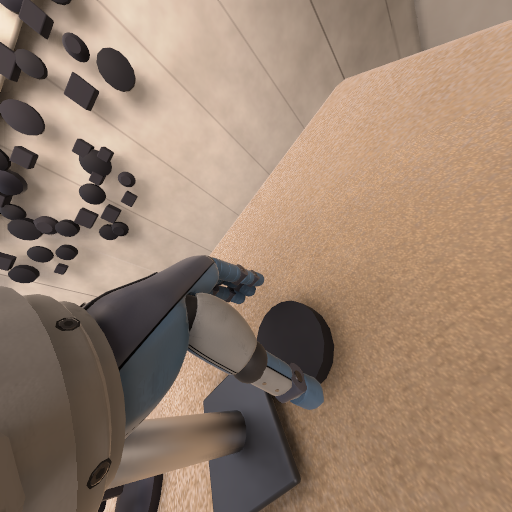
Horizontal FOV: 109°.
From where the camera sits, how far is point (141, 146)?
80.2 centimetres

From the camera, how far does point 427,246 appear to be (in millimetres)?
141

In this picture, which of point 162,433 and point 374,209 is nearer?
point 162,433

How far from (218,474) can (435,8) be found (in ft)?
5.746

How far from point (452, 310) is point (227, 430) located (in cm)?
19.5

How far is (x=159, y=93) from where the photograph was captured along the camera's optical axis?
0.736 m

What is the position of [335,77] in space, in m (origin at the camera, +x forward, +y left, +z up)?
(0.920, -0.407, 0.914)

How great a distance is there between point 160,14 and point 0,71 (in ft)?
1.750

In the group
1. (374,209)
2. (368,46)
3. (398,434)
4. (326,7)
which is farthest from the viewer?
(368,46)

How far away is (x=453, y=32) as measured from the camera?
86.3 centimetres

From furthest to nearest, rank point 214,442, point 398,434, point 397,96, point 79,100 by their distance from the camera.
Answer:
1. point 79,100
2. point 397,96
3. point 214,442
4. point 398,434

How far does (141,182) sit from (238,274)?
0.977 metres

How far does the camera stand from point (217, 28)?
27.50 inches

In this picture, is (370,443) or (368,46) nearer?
(370,443)

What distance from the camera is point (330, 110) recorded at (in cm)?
32.4

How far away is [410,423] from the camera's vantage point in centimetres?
11.0

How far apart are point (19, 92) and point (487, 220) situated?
1.221m

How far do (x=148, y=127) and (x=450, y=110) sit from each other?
0.982 meters

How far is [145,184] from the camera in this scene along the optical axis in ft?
2.886

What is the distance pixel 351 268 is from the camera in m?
0.177

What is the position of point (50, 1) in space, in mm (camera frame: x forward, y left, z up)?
(554, 634, 785)

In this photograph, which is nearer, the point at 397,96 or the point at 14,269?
the point at 397,96

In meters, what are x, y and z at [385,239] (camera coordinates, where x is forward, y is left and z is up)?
(0.165, -0.119, 0.015)
